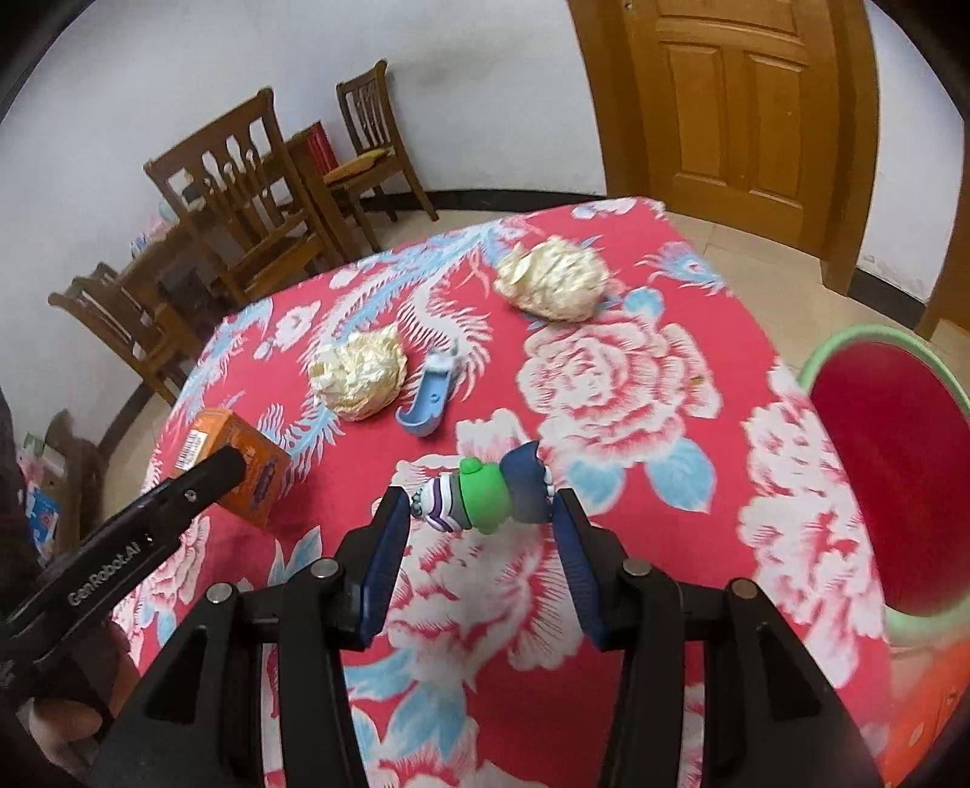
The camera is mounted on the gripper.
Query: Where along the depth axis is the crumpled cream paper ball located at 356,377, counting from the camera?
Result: about 199 millimeters
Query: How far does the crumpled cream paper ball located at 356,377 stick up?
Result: about 46 millimeters
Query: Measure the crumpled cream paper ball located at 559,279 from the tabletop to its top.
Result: about 53 millimeters
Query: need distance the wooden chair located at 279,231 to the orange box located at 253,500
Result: about 1077 millimeters
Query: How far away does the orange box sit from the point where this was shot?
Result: about 161 millimeters
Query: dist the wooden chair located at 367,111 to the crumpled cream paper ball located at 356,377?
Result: about 1897 millimeters
